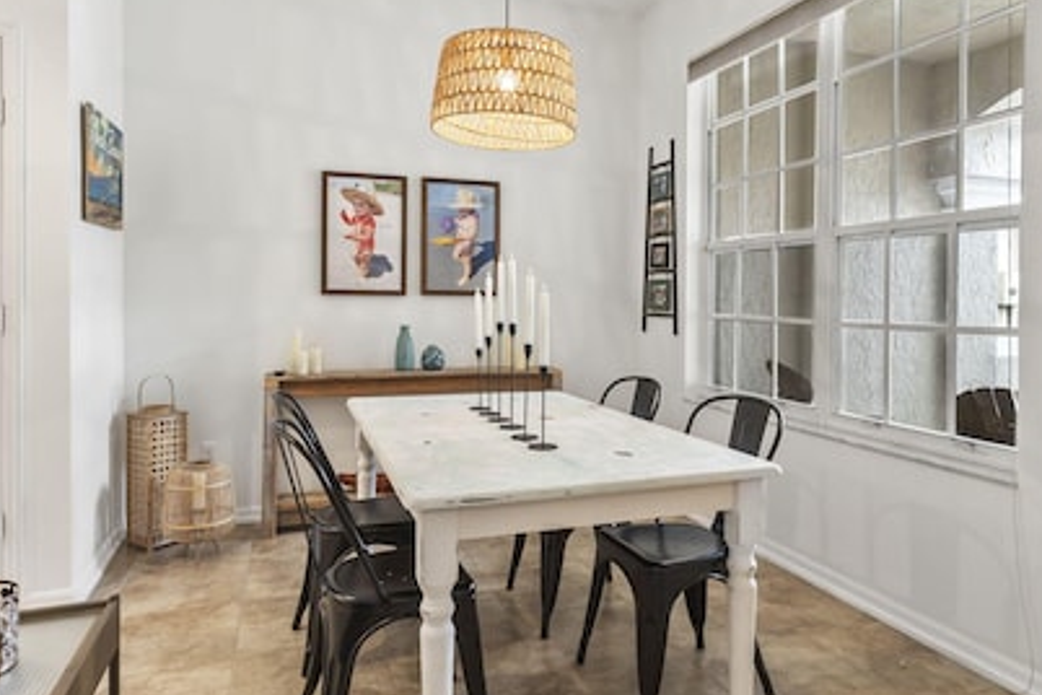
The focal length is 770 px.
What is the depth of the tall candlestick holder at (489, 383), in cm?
335.0
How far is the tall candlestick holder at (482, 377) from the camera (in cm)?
336.5
